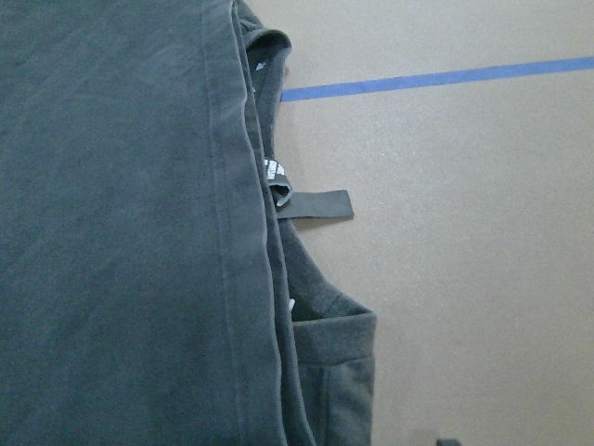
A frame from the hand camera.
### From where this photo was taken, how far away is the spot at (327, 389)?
5.9 inches

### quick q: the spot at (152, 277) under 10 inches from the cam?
yep

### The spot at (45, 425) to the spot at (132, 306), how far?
2.0 inches

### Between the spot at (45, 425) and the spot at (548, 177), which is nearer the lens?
the spot at (45, 425)

